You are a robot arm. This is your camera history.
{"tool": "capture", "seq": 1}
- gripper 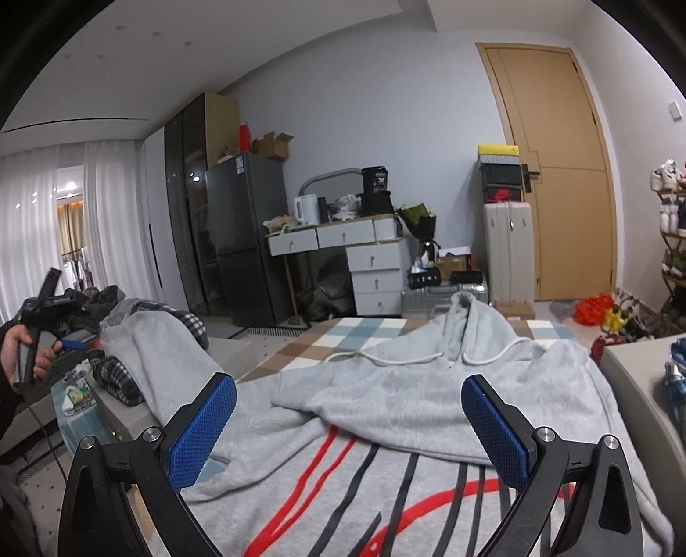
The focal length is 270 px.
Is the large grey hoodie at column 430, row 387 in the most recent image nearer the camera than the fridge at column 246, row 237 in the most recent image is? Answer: Yes
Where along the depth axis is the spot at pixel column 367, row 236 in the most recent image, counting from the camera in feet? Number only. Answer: 5.6
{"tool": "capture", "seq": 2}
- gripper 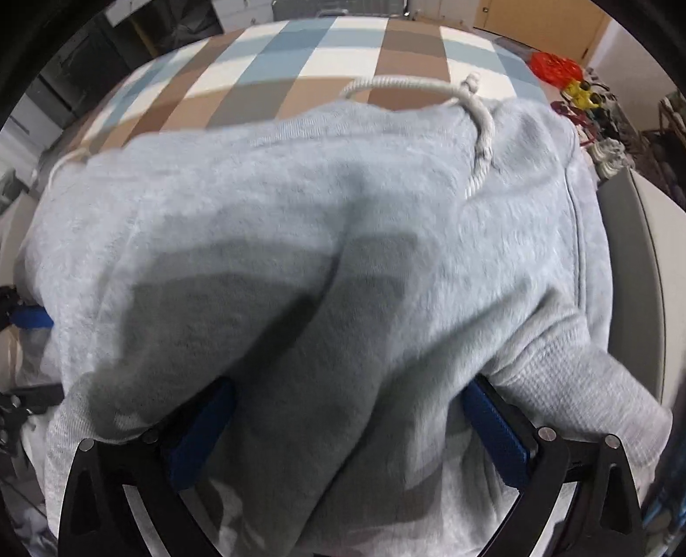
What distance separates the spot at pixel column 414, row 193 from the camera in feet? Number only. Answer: 0.3
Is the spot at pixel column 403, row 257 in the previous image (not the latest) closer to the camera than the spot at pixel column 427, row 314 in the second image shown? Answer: No
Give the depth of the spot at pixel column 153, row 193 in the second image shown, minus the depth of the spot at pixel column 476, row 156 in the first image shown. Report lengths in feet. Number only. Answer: -5.1
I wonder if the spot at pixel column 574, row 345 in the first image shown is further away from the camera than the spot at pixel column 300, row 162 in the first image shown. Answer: No
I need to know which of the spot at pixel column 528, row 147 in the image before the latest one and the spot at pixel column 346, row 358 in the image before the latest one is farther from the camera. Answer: spot at pixel column 528, row 147 in the image before the latest one
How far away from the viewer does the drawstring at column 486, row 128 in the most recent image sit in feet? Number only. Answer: 0.3
